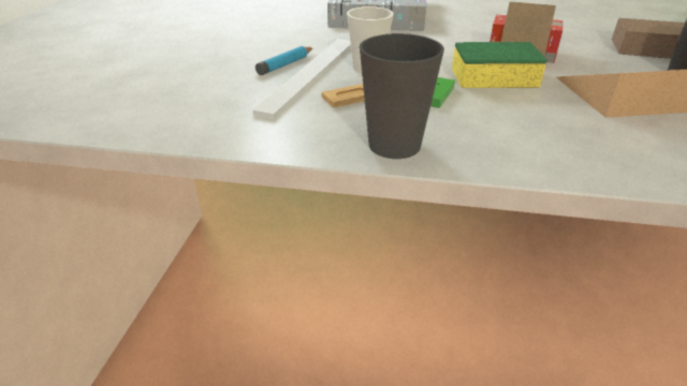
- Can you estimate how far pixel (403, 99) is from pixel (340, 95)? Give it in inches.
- 7.1 inches.
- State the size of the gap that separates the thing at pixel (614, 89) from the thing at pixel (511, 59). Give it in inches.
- 1.3 inches.
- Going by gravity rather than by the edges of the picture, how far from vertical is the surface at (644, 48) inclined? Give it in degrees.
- 0 degrees.
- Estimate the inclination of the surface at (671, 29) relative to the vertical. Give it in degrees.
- 89 degrees.
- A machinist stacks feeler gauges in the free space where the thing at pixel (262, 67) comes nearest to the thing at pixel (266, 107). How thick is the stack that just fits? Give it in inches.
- 0.7 inches.
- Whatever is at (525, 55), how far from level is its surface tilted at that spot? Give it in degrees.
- 1 degree.
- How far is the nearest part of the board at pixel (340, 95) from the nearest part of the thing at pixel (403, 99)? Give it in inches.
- 3.3 inches.
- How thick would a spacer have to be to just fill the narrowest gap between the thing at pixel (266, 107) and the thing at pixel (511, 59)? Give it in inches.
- 6.7 inches.
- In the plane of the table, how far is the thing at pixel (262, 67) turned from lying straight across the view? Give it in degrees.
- 51 degrees.
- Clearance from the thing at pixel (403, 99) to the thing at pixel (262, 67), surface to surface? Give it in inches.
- 8.9 inches.
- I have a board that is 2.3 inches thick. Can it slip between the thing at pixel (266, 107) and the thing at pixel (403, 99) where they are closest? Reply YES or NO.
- YES.
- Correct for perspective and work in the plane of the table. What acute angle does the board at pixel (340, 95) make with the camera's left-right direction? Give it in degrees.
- 27 degrees.
